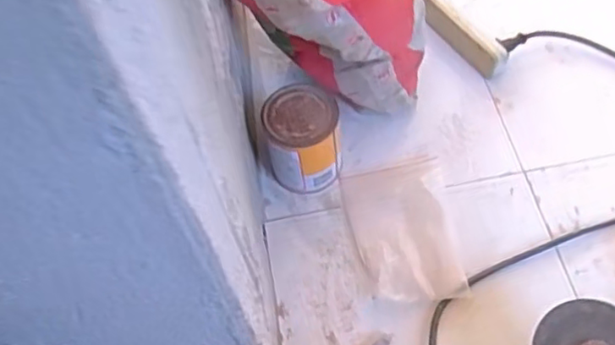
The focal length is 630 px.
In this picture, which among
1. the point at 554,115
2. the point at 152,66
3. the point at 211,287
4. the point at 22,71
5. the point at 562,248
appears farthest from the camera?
the point at 554,115

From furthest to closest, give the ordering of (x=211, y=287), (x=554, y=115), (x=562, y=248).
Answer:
(x=554, y=115) > (x=562, y=248) > (x=211, y=287)

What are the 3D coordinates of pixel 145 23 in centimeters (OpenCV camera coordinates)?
(-6.3, -5.8, 24.4)

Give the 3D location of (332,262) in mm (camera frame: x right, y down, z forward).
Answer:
(28, 98, 686)

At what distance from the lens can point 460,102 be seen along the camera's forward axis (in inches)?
30.75

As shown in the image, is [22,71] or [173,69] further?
[173,69]

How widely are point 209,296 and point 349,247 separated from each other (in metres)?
0.35

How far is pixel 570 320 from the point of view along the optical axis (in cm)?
54.2

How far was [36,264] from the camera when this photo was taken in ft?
0.97

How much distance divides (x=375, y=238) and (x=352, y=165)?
0.336ft

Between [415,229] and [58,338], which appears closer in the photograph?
[58,338]

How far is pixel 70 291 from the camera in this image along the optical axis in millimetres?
326

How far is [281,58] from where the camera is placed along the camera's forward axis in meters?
1.13

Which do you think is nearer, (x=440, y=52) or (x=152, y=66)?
(x=152, y=66)

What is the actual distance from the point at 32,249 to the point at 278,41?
499 mm

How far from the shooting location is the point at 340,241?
0.70 m

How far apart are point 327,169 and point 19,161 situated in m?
0.50

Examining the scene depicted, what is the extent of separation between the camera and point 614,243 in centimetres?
67.5

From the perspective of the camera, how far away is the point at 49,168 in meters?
0.23

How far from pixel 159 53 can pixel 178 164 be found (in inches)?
1.85

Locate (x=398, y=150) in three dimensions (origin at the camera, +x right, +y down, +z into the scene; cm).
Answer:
(10.9, -2.7, 75.3)

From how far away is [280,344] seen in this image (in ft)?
2.13

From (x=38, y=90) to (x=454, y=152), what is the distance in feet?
2.00
